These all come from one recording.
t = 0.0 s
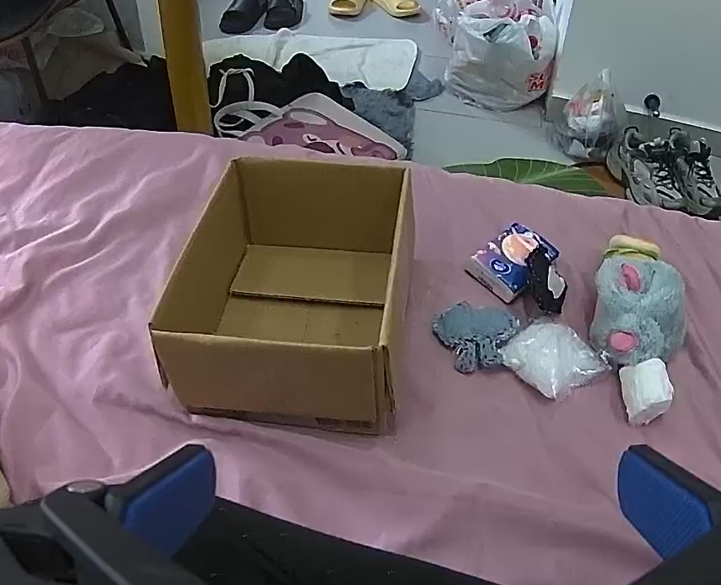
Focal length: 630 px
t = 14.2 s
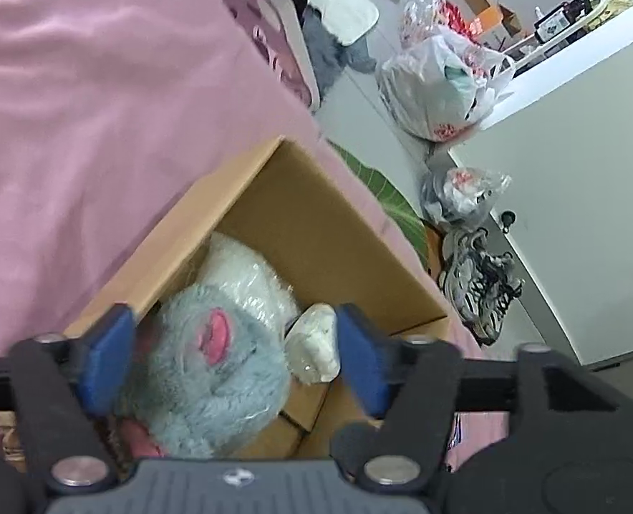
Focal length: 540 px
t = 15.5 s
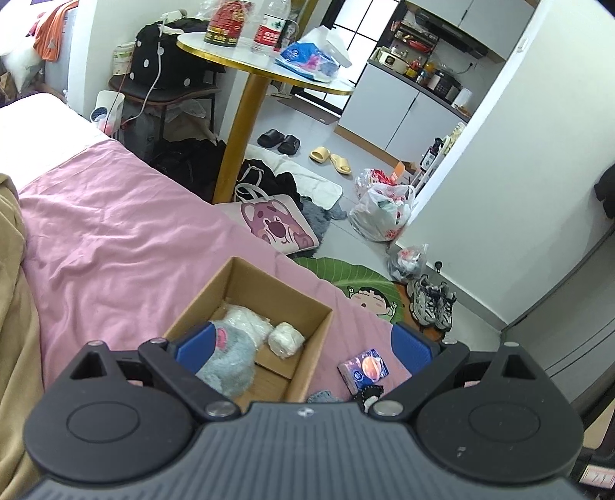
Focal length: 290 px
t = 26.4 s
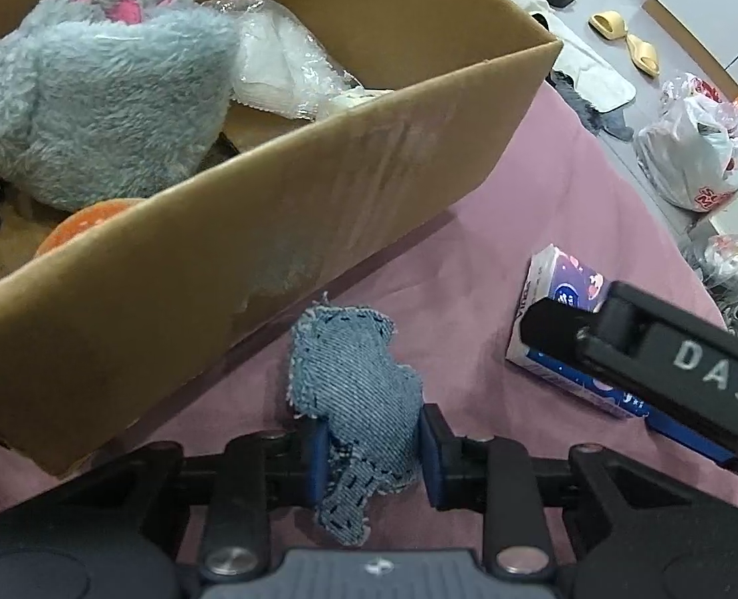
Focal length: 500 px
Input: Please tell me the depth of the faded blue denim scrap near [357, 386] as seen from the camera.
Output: Approx. 0.13 meters.
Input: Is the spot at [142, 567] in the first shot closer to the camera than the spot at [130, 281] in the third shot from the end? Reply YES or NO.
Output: YES.
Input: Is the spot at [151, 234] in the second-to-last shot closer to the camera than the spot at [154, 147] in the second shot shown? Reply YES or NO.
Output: NO.
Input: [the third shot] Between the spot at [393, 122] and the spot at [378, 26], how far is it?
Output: Approx. 1.09 meters.
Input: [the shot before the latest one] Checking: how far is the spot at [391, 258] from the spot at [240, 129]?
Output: Approx. 0.90 meters.
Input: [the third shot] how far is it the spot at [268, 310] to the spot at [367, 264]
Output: Approx. 0.99 meters.
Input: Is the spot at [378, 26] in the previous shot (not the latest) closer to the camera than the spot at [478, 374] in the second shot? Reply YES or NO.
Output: NO.
